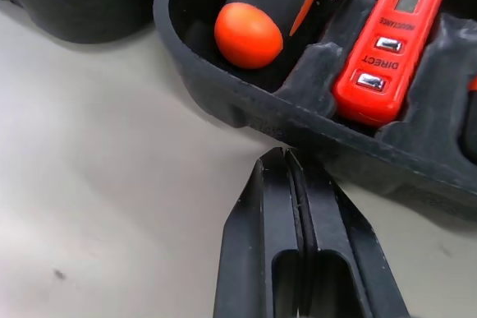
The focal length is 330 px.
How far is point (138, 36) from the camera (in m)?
0.12
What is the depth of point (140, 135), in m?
0.10
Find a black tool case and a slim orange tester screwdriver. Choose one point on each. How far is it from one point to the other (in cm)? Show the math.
Black tool case: at (411, 161), depth: about 7.3 cm
Slim orange tester screwdriver: at (371, 87), depth: about 8.8 cm
Offset across the image: about 2.0 cm
Depth offset = 8.8 - 7.3 = 1.5 cm
Total distance = sqrt(offset across the image^2 + depth offset^2) = sqrt(2.0^2 + 1.5^2) = 2.5 cm
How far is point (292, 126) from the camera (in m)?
0.08
